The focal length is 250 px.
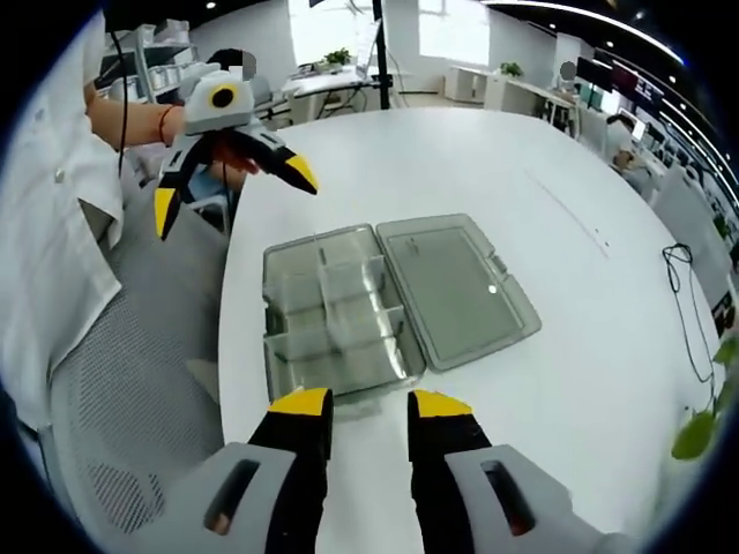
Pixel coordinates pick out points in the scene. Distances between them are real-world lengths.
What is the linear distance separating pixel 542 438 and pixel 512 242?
24.1 centimetres

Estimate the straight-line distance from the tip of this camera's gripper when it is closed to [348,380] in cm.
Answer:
8.2

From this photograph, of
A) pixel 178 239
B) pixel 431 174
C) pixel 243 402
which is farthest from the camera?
pixel 431 174

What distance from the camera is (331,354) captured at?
216 millimetres

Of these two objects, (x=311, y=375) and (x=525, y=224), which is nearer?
(x=311, y=375)

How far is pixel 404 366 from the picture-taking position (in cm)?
20.5

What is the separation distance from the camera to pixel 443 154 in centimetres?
44.1

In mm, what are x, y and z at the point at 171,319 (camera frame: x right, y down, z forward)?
(-224, 42, 206)

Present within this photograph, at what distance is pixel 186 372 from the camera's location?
191mm

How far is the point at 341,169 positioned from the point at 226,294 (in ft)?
0.987

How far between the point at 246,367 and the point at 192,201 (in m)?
0.950

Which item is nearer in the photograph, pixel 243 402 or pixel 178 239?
pixel 243 402

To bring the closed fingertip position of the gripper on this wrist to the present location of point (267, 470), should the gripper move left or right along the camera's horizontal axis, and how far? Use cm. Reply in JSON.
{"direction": "left", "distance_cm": 3.2}

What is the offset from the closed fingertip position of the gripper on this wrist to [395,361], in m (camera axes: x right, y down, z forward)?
(0.018, 0.009, 0.083)

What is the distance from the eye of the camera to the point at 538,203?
1.104 feet

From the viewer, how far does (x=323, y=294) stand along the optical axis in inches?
9.47

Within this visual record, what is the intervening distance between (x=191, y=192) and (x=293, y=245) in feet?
2.983

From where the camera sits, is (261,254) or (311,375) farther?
(261,254)

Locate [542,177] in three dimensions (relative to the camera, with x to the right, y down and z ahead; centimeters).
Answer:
(37.1, -22.7, 39.5)

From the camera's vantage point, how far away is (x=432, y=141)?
487mm

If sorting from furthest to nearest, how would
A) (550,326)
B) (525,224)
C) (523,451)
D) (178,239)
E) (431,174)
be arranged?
(431,174) > (525,224) > (178,239) > (550,326) > (523,451)

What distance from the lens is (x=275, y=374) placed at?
16.9 centimetres

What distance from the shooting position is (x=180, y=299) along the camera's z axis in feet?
0.748

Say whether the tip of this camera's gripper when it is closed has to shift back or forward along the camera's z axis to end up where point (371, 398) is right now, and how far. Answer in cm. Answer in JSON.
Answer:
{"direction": "forward", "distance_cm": 2.7}

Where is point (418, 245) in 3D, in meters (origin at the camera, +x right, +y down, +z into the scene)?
(0.051, -0.039, 0.254)

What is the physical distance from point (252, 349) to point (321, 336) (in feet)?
0.305

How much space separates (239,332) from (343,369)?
4.86 inches
